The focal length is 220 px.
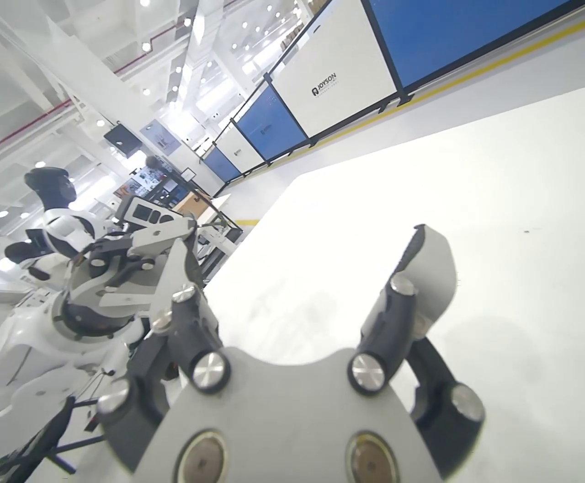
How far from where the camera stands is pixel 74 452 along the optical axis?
1677mm

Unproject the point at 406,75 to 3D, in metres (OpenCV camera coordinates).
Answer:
(1.062, -1.471, 1.972)

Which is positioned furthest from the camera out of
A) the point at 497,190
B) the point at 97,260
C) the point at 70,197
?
the point at 70,197

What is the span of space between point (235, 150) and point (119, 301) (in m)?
4.382

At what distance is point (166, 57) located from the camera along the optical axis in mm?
4888

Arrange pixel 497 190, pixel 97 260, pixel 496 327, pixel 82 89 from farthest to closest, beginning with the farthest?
pixel 82 89, pixel 497 190, pixel 97 260, pixel 496 327

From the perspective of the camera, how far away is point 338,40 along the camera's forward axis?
2.044 metres

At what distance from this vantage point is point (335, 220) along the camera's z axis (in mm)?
390

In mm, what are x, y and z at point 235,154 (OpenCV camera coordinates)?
(-1223, -1557, 4223)

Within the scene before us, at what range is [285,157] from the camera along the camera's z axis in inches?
135.40

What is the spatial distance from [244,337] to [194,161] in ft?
17.604

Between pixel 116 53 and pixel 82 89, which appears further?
pixel 116 53

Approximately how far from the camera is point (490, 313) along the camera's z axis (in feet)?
0.549

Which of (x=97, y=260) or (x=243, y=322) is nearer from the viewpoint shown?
(x=97, y=260)

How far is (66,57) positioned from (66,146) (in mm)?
1943

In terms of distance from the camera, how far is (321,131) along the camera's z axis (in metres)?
2.888

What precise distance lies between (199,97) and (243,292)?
6.208 metres

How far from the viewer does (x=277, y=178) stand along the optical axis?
3.006m

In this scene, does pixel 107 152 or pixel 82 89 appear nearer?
pixel 82 89

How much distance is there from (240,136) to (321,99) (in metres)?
1.774

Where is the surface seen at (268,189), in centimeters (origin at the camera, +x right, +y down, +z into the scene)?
(-36.3, -57.4, 288.8)

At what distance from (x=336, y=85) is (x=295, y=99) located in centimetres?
59.9

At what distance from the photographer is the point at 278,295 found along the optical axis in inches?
13.73
